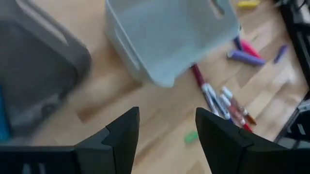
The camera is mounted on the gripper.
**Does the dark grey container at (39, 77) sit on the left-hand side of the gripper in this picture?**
Yes.

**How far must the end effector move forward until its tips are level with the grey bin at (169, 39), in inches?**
Something like 8.5 inches.

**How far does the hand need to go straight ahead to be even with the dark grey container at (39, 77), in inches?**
Estimated 4.1 inches.

